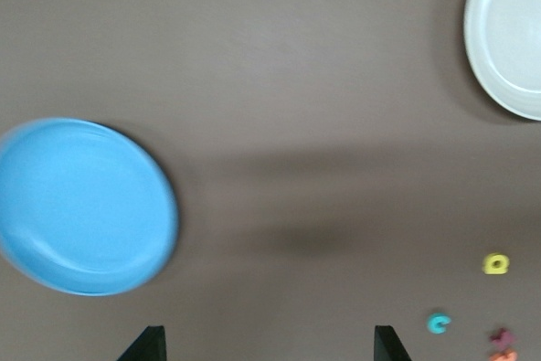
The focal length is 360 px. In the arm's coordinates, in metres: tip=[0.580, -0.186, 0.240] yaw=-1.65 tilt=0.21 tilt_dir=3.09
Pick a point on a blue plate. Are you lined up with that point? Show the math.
Blue plate: at (88, 207)
Going straight down, the gripper lands at: (282, 190)
Gap right in the image ≈ -0.218 m
Gap up in the image ≈ -0.013 m
Image right, in the arm's axes = (cos(yaw), sin(yaw)) = (cos(-1.65), sin(-1.65)) = (-0.079, -0.997)
Image up, in the arm's axes = (-sin(yaw), cos(yaw)) = (0.997, -0.079)
Move = gap right × image right + gap up × image up = -0.218 × (-0.079, -0.997) + (-0.013) × (0.997, -0.079) = (0.004, 0.218) m
Target = tip + move = (0.580, -0.186) + (0.004, 0.218) = (0.584, 0.032) m
Length of the move = √(0.004² + 0.218²) = 0.218 m
Lined up (within 0.02 m)? 0.218 ≥ 0.02, so no
